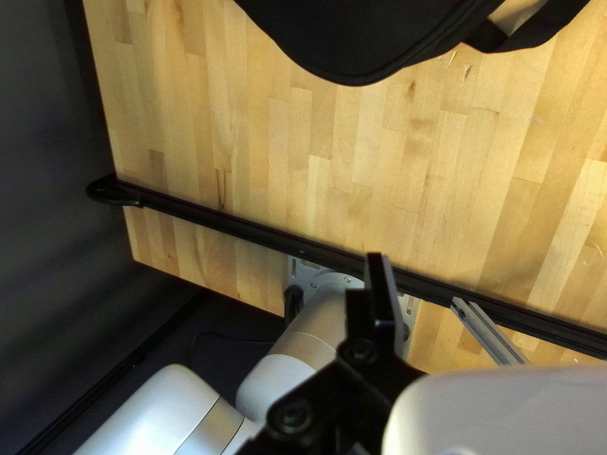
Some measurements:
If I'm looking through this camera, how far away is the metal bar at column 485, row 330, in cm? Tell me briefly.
The metal bar at column 485, row 330 has a depth from the camera of 44.8 cm.
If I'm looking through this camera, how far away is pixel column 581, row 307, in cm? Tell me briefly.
Pixel column 581, row 307 has a depth from the camera of 45.3 cm.
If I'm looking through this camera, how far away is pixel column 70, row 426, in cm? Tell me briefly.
Pixel column 70, row 426 has a depth from the camera of 87.8 cm.
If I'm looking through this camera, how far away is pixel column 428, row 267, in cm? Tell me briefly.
Pixel column 428, row 267 has a depth from the camera of 52.2 cm.
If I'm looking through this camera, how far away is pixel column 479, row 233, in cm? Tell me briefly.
Pixel column 479, row 233 has a depth from the camera of 47.2 cm.
